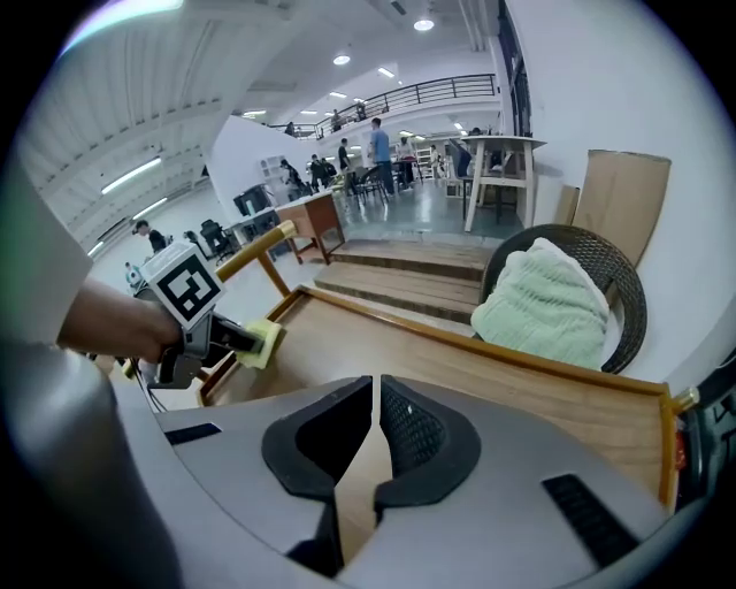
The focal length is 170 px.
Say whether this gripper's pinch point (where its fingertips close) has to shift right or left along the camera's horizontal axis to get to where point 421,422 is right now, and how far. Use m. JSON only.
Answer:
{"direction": "right", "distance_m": 0.027}

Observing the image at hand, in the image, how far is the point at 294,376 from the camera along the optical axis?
20.9 centimetres

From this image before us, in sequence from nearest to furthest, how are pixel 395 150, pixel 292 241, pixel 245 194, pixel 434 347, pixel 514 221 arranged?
1. pixel 434 347
2. pixel 514 221
3. pixel 292 241
4. pixel 245 194
5. pixel 395 150

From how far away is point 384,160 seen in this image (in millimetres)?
2806

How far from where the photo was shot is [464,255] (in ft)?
3.946

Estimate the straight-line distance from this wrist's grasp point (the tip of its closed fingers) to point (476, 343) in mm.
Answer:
136

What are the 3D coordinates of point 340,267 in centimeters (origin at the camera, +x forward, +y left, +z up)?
(164.5, 34.1, 24.4)

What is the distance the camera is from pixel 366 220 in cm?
226.8

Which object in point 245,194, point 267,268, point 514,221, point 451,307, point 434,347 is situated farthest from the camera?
point 245,194

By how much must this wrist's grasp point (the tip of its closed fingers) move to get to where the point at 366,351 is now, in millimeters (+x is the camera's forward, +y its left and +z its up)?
(109, 6, -23)

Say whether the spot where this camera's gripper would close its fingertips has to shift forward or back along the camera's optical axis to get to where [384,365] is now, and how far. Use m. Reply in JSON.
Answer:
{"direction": "forward", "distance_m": 0.089}

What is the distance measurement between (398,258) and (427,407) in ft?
4.465

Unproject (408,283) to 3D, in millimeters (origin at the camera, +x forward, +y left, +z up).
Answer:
(1250, -238, 66)

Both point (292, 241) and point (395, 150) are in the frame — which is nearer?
point (292, 241)

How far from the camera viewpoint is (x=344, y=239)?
195.1 centimetres

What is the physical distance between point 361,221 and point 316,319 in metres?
2.261

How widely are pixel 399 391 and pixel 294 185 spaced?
15.915ft

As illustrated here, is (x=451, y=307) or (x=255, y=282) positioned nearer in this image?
(x=451, y=307)

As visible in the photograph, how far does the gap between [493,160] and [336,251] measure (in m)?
2.250

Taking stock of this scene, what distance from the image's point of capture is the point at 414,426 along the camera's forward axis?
0.221 feet

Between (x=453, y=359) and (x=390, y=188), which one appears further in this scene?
(x=390, y=188)

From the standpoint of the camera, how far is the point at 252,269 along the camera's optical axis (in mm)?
2461

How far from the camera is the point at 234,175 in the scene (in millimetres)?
2859

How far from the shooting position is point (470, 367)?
0.166m

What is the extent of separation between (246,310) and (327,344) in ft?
6.342

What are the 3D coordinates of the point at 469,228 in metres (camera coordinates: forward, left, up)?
(1.317, -0.790, 0.545)

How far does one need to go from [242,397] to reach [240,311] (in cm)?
195.5
